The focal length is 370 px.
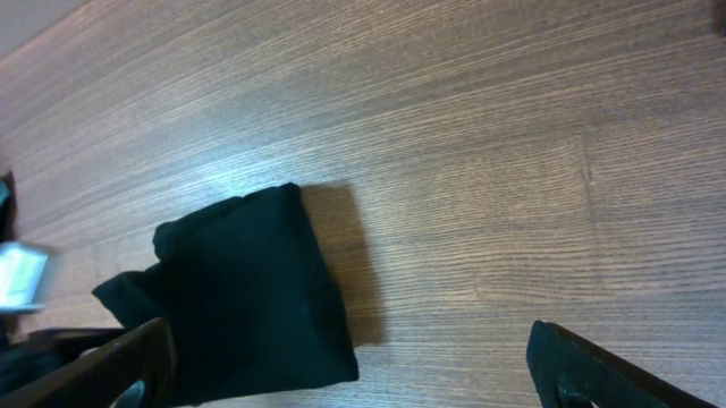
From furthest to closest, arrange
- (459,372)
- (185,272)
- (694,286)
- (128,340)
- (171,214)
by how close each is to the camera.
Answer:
(171,214), (185,272), (459,372), (694,286), (128,340)

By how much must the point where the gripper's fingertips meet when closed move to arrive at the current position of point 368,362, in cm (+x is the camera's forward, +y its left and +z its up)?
(18.5, -0.7, -8.7)

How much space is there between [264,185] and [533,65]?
0.736ft

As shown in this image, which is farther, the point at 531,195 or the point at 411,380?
the point at 411,380

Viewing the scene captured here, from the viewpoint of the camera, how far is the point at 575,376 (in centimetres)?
7.7

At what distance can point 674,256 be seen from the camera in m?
0.210

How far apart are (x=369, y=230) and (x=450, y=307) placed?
81 mm

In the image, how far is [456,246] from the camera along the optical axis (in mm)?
257

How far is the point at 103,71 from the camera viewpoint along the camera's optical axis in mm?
407

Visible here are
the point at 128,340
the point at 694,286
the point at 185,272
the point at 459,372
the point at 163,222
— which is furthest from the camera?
the point at 163,222

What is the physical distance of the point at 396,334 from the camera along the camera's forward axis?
0.271 m

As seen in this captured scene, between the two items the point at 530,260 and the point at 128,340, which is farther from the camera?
the point at 530,260

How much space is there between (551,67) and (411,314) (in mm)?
192

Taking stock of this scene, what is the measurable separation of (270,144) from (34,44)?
38.9cm

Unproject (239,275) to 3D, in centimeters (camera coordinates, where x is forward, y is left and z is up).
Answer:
(26.9, 8.7, -5.4)

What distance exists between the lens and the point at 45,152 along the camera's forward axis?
0.446 metres

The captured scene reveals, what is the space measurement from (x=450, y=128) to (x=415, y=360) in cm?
16.9

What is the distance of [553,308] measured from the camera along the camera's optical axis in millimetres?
233

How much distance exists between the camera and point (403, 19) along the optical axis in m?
0.275

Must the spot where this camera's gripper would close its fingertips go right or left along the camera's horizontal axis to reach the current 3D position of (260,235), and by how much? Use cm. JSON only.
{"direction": "left", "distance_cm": 7.0}

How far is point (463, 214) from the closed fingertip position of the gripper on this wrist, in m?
0.178

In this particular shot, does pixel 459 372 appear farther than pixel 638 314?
Yes

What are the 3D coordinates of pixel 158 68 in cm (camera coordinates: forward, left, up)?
(37.4, 20.6, 13.7)

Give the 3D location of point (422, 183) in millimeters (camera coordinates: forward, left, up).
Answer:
(267, -46, 14)

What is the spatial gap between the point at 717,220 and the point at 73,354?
39.0 centimetres

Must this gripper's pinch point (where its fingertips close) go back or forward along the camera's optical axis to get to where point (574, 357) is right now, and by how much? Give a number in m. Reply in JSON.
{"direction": "back", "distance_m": 0.018}

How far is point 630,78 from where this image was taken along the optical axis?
220 mm
